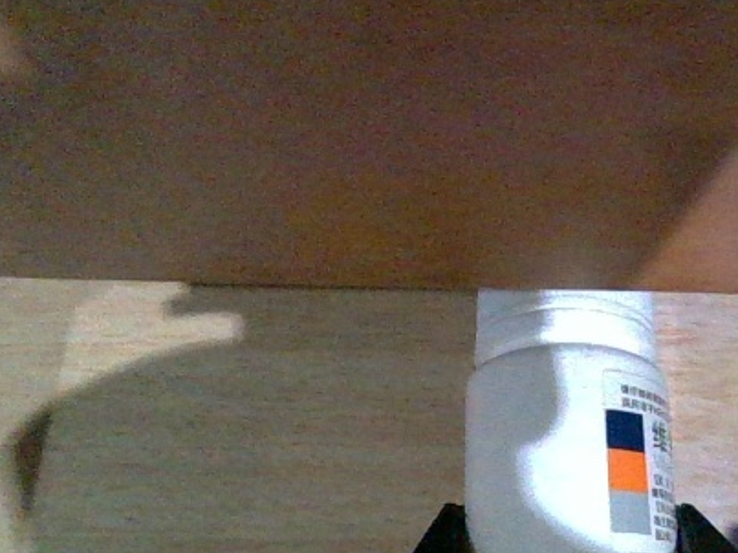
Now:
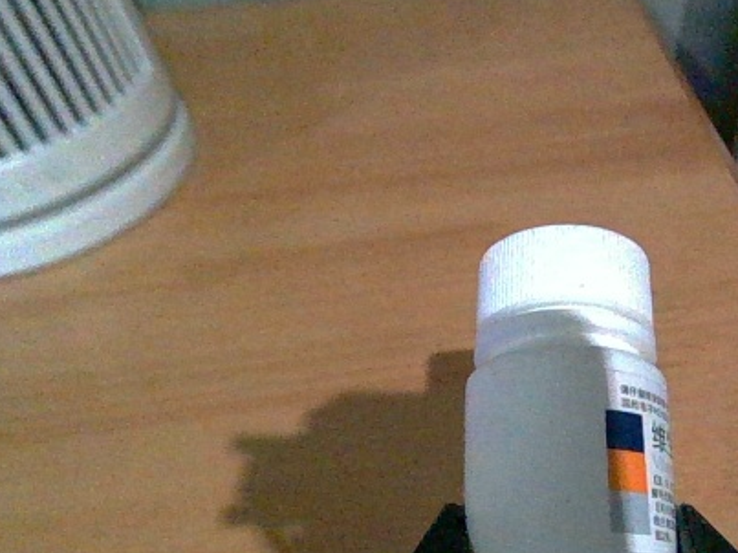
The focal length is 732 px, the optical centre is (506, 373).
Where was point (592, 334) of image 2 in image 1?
moved
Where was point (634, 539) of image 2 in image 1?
moved
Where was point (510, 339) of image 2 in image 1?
moved
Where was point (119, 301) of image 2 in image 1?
out of view
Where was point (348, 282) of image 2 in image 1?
out of view
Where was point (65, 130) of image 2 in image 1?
out of view
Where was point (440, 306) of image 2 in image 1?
out of view
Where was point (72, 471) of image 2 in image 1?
out of view
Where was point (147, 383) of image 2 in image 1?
out of view
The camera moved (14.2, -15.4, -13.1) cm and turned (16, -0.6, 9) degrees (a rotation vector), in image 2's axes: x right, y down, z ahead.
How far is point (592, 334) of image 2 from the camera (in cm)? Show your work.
Same point in image 1: it moved, so can't triangulate
Estimated depth ≈ 10.0 cm
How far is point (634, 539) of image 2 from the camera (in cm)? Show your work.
Same point in image 1: it moved, so can't triangulate
Estimated depth ≈ 8.8 cm
